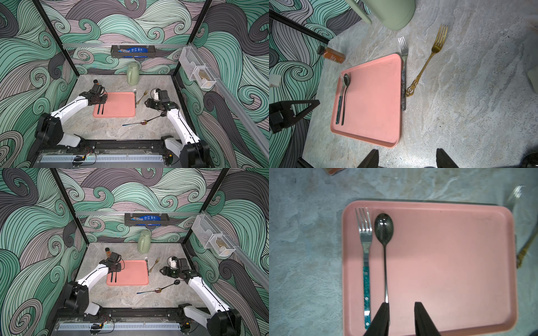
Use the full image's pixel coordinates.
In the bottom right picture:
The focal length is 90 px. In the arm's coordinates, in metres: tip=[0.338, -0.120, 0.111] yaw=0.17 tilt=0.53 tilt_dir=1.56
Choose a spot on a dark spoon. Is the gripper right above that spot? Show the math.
Dark spoon: pixel (384, 226)
Where the gripper would land: (397, 281)
Offset right in the image ~ -0.025 m
Offset up in the image ~ 0.101 m
Image right, in the arm's axes = (cos(yaw), sin(yaw)) = (cos(0.17), sin(0.17)) = (0.986, 0.169)
Image up, in the arm's axes = (-sin(yaw), cos(yaw)) = (-0.169, 0.986)
Move = offset right * image right + offset up * image up = -0.025 * (0.986, 0.169) + 0.101 * (-0.169, 0.986) = (-0.042, 0.095) m
Goal = tip + move = (0.338, -0.120) + (-0.042, 0.095) = (0.296, -0.025) m
Length of the move = sqrt((-0.042)**2 + 0.095**2) = 0.104 m
Lined up (within 0.02 m)? 0.104 >= 0.02, so no
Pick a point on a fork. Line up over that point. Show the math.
Fork: pixel (365, 249)
Where the gripper would land: (397, 281)
Offset right in the image ~ -0.064 m
Offset up in the image ~ 0.061 m
Image right, in the arm's axes = (cos(yaw), sin(yaw)) = (cos(0.17), sin(0.17)) = (0.986, 0.169)
Image up, in the arm's axes = (-sin(yaw), cos(yaw)) = (-0.169, 0.986)
Move = offset right * image right + offset up * image up = -0.064 * (0.986, 0.169) + 0.061 * (-0.169, 0.986) = (-0.073, 0.049) m
Goal = tip + move = (0.338, -0.120) + (-0.073, 0.049) = (0.265, -0.071) m
Length of the move = sqrt((-0.073)**2 + 0.049**2) = 0.088 m
Lined up before moving (within 0.02 m)? 0.088 >= 0.02, so no
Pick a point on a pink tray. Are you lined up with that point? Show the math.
Pink tray: pixel (458, 269)
Where the gripper would land: (397, 281)
Offset right in the image ~ 0.138 m
Offset up in the image ~ 0.019 m
Image right, in the arm's axes = (cos(yaw), sin(yaw)) = (cos(0.17), sin(0.17)) = (0.986, 0.169)
Image up, in the arm's axes = (-sin(yaw), cos(yaw)) = (-0.169, 0.986)
Move = offset right * image right + offset up * image up = 0.138 * (0.986, 0.169) + 0.019 * (-0.169, 0.986) = (0.133, 0.042) m
Goal = tip + move = (0.338, -0.120) + (0.133, 0.042) = (0.471, -0.078) m
Length of the move = sqrt(0.133**2 + 0.042**2) = 0.139 m
Lined up (within 0.02 m)? 0.139 >= 0.02, so no
